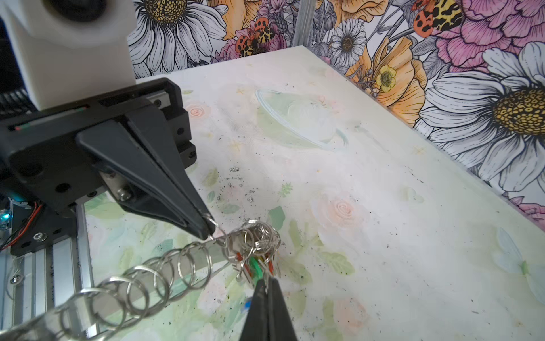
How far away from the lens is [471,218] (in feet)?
1.209

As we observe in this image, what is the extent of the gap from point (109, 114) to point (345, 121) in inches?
19.25

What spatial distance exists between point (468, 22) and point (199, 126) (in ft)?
1.908

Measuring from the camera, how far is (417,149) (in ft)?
1.497

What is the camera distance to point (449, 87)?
437 millimetres

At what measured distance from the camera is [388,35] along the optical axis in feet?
1.648

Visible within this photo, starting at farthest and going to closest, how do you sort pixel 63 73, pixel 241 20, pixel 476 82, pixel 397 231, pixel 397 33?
pixel 241 20, pixel 397 33, pixel 476 82, pixel 397 231, pixel 63 73

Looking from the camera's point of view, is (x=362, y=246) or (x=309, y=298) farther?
(x=362, y=246)

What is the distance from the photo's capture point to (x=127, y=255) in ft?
0.908

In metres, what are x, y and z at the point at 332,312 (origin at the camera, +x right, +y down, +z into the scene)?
(0.090, 0.170, 0.263)

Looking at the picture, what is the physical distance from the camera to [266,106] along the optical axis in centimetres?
48.8

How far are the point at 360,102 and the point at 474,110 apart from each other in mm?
234

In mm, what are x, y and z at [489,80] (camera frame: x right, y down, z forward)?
(447, -189, 385)

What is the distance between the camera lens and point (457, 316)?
0.903ft

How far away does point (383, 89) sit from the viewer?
559mm

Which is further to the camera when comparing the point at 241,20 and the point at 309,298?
the point at 241,20

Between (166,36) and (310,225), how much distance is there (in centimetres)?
58.5

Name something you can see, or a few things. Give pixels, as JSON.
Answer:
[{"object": "keys", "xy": [256, 263]}]
